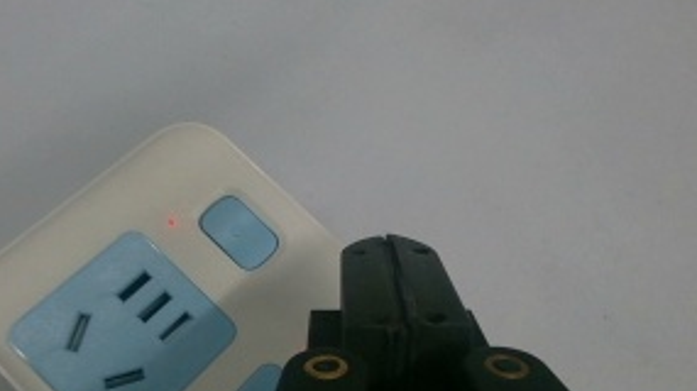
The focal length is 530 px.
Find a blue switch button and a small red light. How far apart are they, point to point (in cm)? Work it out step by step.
Blue switch button: pixel (238, 233), depth ≈ 12.2 cm
Small red light: pixel (172, 221), depth ≈ 12.0 cm
Difference in the image plane ≈ 1.5 cm
Depth difference = 12.2 − 12.0 = 0.2 cm
Straight-line distance = √(difference in the image plane² + depth difference²) = √(1.5² + 0.2²) = 1.5 cm
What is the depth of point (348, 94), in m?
0.176
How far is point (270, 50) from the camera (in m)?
0.175
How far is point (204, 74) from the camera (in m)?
0.168
